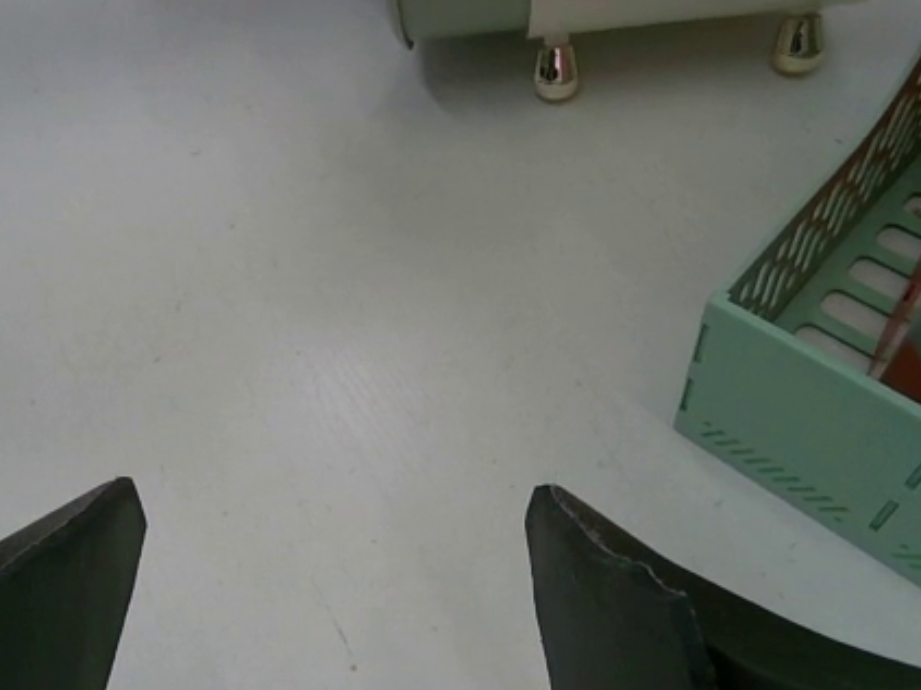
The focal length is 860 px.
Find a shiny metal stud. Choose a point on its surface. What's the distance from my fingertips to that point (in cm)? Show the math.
Where the fingertips would meet: at (332, 506), depth ≈ 14.9 cm
Shiny metal stud: at (800, 48), depth ≈ 43.9 cm
Ahead = object depth - fingertip depth = 43.9 - 14.9 = 29.0 cm
Right of the fingertips ≈ 23.1 cm
Down from the fingertips ≈ -20.5 cm
Total distance = √(ahead² + right² + down²) = √(29.0² + 23.1² + (-20.5)²) = 42.4 cm
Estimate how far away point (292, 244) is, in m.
0.447
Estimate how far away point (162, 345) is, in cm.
42.8
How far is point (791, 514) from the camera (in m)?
0.331
